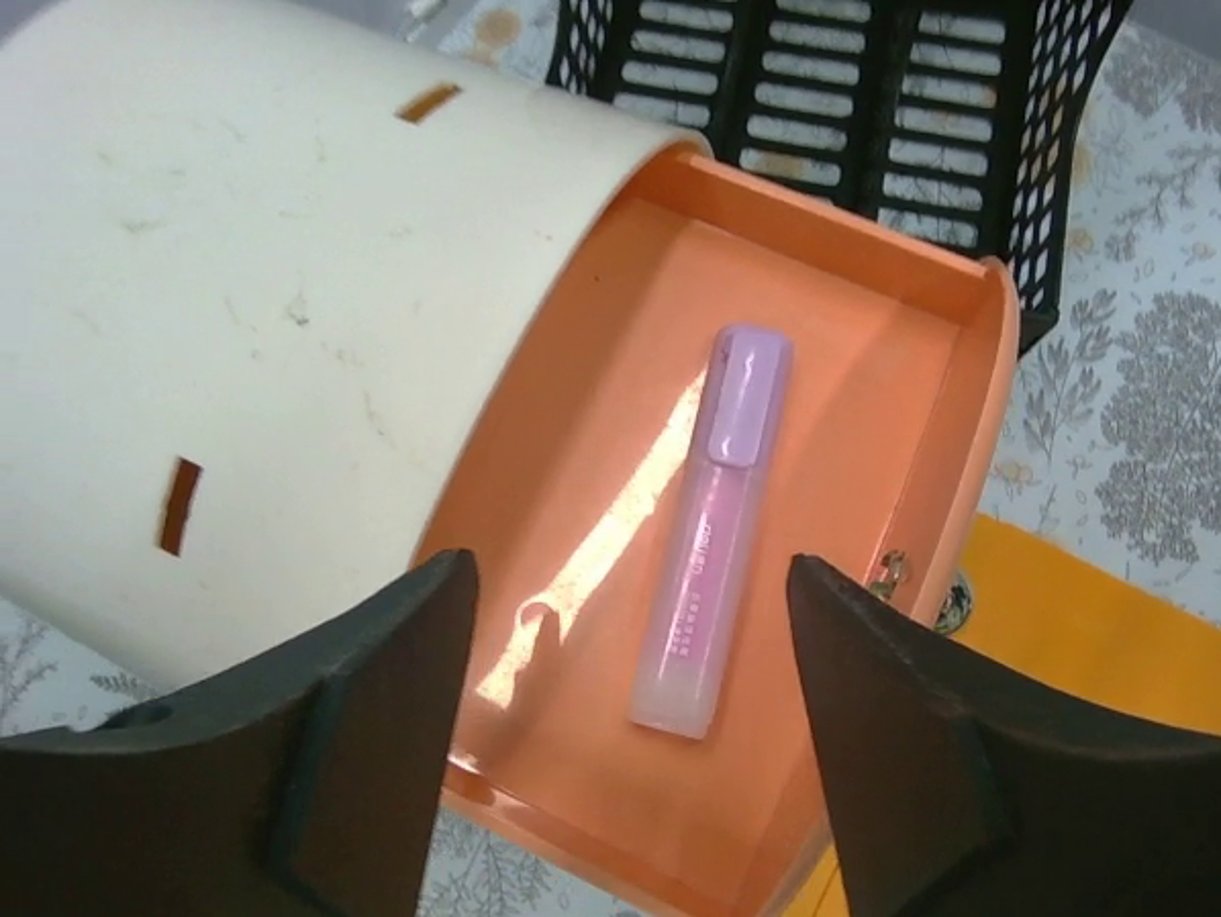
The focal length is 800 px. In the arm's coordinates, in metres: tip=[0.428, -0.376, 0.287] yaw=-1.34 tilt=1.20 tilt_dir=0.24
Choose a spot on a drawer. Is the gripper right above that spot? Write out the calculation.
Drawer: pixel (613, 652)
Going straight down, the gripper lands at: (639, 626)
Gap right in the image ~ -0.008 m
Gap up in the image ~ -0.006 m
Image right, in the arm's axes = (cos(yaw), sin(yaw)) = (cos(-1.34), sin(-1.34)) = (0.229, -0.973)
Image up, in the arm's axes = (-sin(yaw), cos(yaw)) = (0.973, 0.229)
Move = gap right * image right + gap up * image up = -0.008 * (0.229, -0.973) + (-0.006) * (0.973, 0.229) = (-0.008, 0.006) m
New position = tip + move = (0.428, -0.376) + (-0.008, 0.006) = (0.420, -0.370) m
Distance to move = sqrt((-0.008)**2 + 0.006**2) = 0.010 m
Lined up (within 0.02 m)? 0.010 < 0.02, so yes
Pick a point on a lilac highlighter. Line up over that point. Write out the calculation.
Lilac highlighter: pixel (709, 534)
Going straight down, the gripper lands at: (639, 626)
Gap right in the image ~ 0.019 m
Gap up in the image ~ 0.024 m
Image right, in the arm's axes = (cos(yaw), sin(yaw)) = (cos(-1.34), sin(-1.34)) = (0.229, -0.973)
Image up, in the arm's axes = (-sin(yaw), cos(yaw)) = (0.973, 0.229)
Move = gap right * image right + gap up * image up = 0.019 * (0.229, -0.973) + 0.024 * (0.973, 0.229) = (0.028, -0.013) m
New position = tip + move = (0.428, -0.376) + (0.028, -0.013) = (0.456, -0.389) m
Distance to move = sqrt(0.028**2 + (-0.013)**2) = 0.031 m
Lined up before the move (within 0.02 m)? 0.031 >= 0.02, so no
